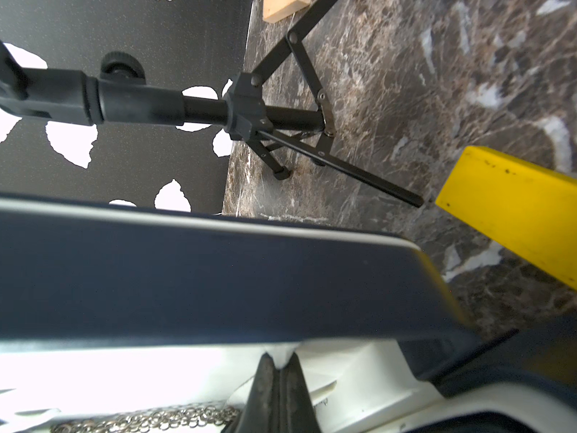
Which of the black folding tripod stand at x=292, y=123 and the yellow rectangular block at x=532, y=217 is closer to the fingertips of the robot arm? the yellow rectangular block
